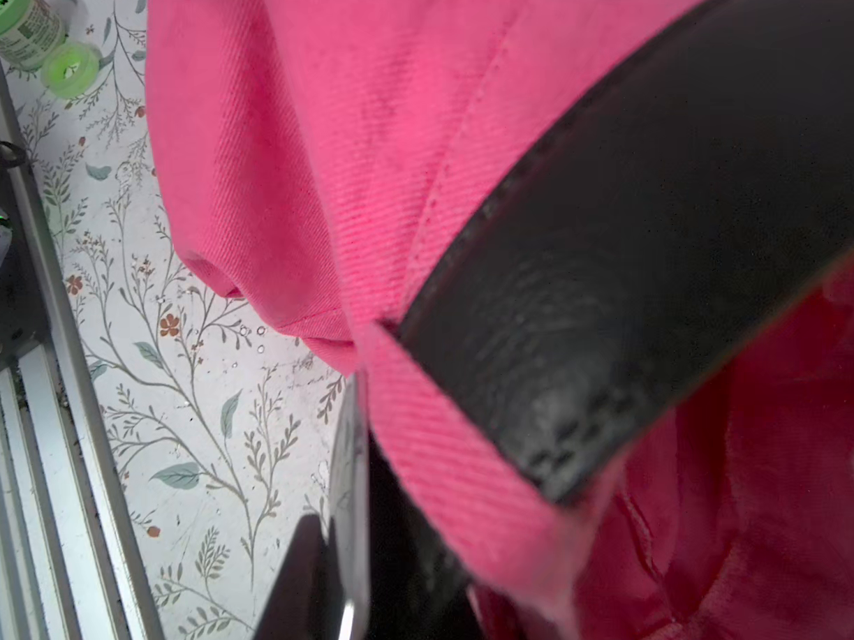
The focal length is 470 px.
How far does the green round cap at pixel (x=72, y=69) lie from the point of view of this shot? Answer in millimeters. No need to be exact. By my estimate, the green round cap at pixel (x=72, y=69) is 430 millimeters from the camera.
